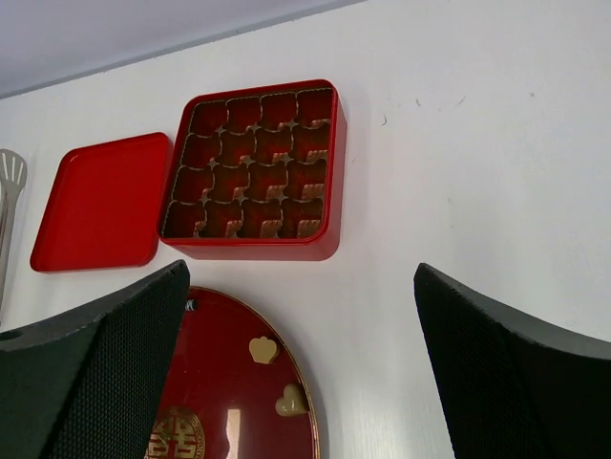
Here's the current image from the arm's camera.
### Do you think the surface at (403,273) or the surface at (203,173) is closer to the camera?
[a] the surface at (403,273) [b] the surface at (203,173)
a

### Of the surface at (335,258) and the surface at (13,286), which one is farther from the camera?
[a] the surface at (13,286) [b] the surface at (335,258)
a

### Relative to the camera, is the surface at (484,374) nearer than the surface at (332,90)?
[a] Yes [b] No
a

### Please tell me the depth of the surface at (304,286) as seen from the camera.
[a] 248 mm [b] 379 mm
b

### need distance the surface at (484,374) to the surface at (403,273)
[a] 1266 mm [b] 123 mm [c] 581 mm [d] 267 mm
d

